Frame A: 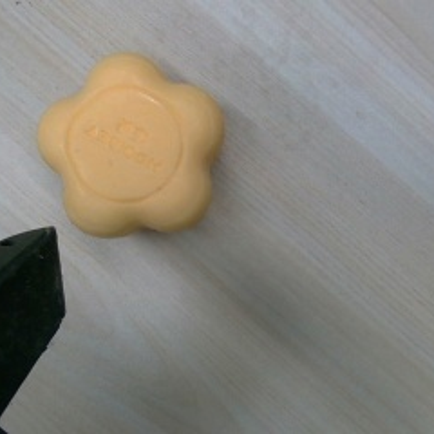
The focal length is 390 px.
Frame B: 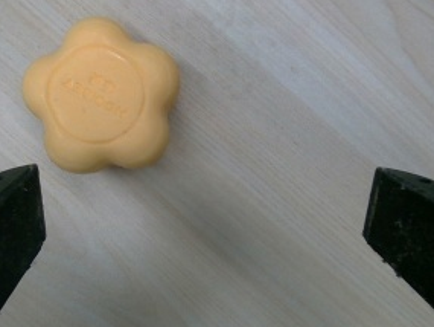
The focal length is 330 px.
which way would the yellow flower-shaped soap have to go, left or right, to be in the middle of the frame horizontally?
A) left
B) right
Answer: B)
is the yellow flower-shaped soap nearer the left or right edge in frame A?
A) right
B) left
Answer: B)
